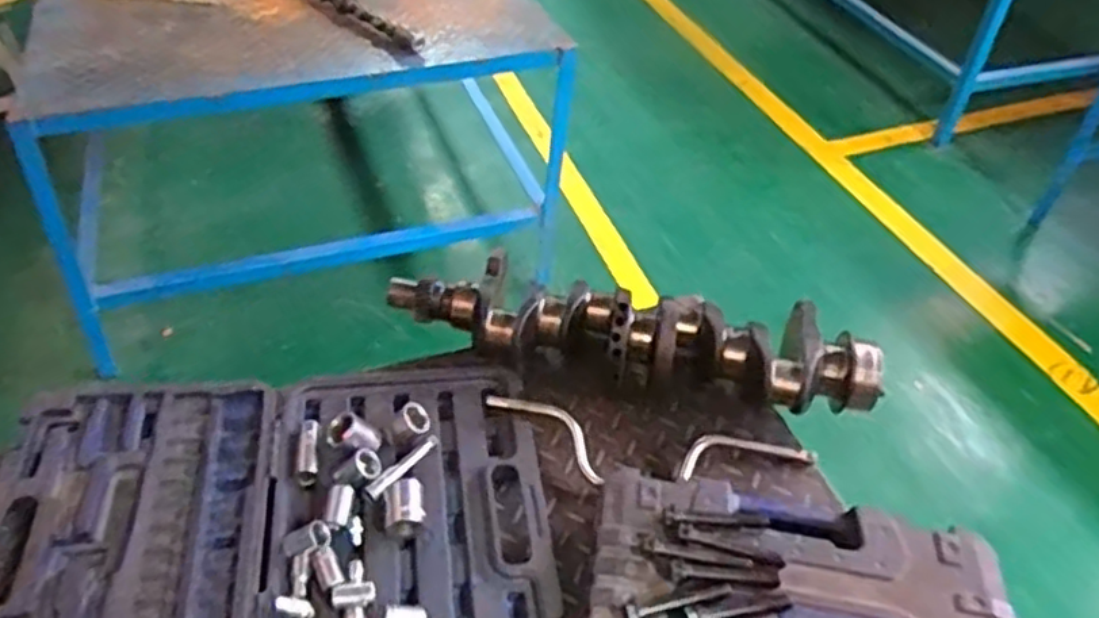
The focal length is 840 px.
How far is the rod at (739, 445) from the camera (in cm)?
96.4
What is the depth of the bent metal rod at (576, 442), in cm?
95.9
